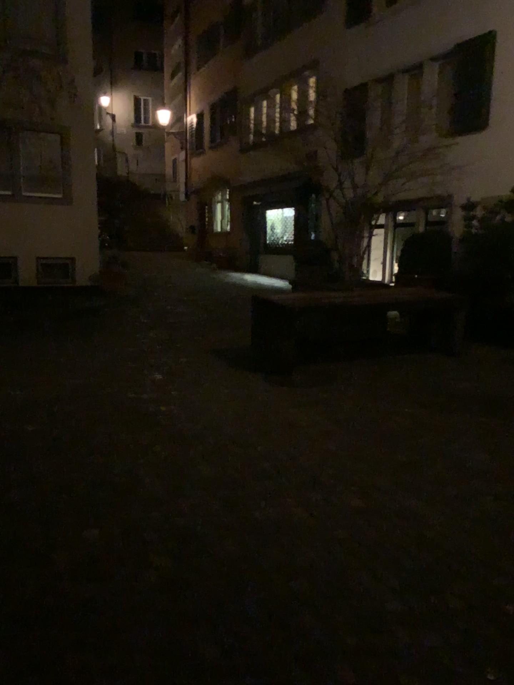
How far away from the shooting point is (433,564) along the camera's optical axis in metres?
2.61

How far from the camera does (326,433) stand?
4.26m

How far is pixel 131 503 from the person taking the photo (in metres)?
3.04

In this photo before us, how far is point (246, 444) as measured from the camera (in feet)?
13.0

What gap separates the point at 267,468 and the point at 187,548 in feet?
3.39

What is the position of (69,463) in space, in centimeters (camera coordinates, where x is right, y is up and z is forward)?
(-115, -79, 350)

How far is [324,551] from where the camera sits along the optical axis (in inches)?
105

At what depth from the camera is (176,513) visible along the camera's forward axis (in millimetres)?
2951

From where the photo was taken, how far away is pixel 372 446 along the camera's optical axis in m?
4.04

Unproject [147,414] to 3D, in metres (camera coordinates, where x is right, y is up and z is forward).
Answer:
(-0.85, -0.63, 4.44)

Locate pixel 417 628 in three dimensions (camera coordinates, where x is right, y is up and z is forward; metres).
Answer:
(0.62, -1.13, 2.16)

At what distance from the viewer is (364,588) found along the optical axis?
2.39 metres

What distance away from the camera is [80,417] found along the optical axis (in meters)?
4.30

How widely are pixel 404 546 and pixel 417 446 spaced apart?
140 centimetres
